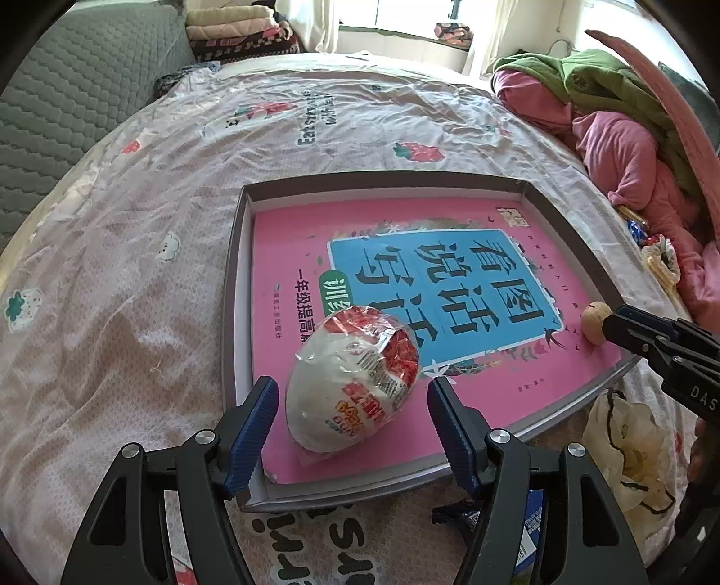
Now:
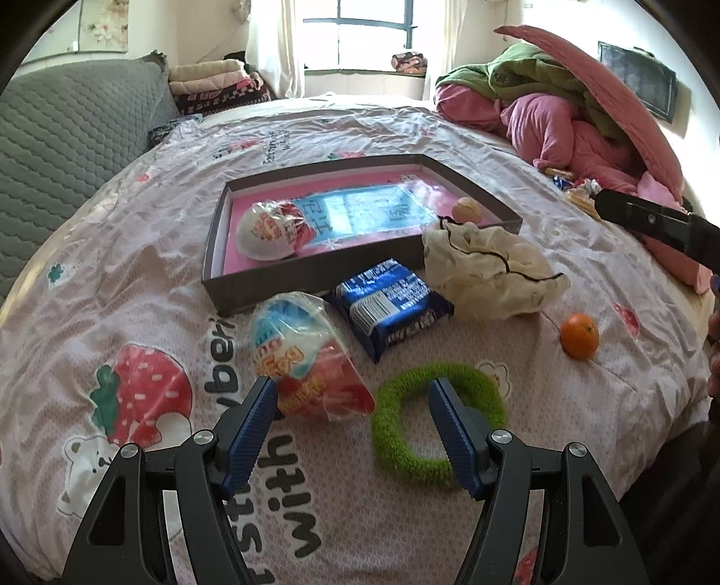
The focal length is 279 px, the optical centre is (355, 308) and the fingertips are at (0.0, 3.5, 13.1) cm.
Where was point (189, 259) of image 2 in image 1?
[188, 358]
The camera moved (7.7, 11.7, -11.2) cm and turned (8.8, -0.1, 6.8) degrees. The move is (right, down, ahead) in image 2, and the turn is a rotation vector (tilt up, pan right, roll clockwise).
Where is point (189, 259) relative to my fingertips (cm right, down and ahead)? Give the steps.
Match in image 1: (188, 358)
Lens distortion: too large to triangulate
Depth ~ 25.5 cm
Right of the camera ~ -17.7 cm
Down from the camera ~ -5.2 cm
Offset = (right, down, depth) - fingertips = (-17.7, -5.2, 25.5) - (0.0, 3.5, 13.1) = (-17.7, -8.7, 12.4) cm
If I closed now, would that point be between the fingertips? no
